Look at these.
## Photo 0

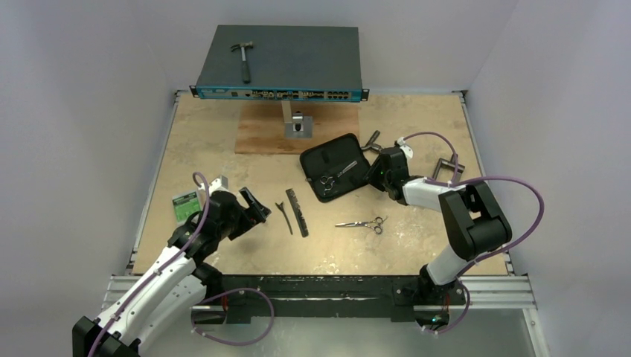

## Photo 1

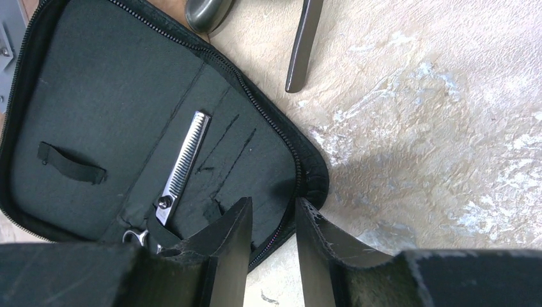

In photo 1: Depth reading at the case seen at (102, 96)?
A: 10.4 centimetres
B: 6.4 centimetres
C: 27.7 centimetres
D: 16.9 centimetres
D
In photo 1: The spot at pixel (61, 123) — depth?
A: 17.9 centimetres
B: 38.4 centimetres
A
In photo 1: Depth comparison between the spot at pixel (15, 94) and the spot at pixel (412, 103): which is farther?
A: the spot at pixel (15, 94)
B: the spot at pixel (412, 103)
A
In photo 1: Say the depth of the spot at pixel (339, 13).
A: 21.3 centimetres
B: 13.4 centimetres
B
